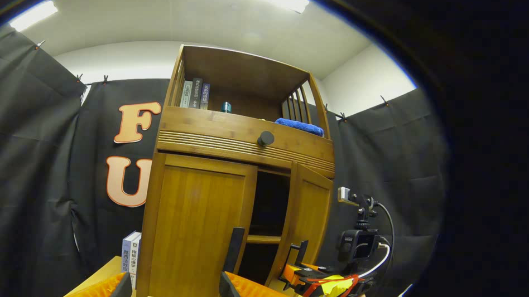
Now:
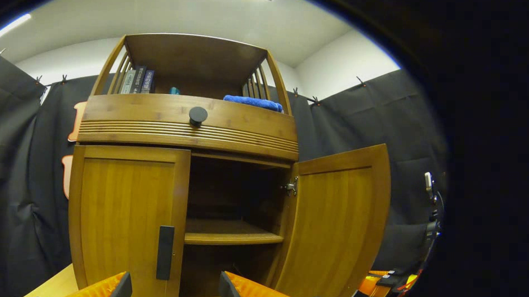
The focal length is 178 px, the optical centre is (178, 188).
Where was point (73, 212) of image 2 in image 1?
[149, 213]
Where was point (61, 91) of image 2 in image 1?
[103, 91]
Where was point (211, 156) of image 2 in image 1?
[271, 172]
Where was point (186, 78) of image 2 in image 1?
[233, 92]
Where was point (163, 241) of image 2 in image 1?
[234, 240]
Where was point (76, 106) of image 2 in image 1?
[121, 108]
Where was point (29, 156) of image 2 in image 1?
[70, 154]
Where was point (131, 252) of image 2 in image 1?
[201, 250]
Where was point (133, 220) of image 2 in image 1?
[206, 222]
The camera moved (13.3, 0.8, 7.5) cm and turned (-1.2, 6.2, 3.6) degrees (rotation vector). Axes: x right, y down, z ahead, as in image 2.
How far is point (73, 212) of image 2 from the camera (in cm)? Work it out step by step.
Same point in image 1: (149, 213)
Lens distortion: too large to triangulate
Estimated depth ≈ 36.9 cm
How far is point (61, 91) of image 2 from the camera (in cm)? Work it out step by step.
Same point in image 1: (103, 91)
Lens distortion: too large to triangulate
Estimated depth ≈ 90.1 cm
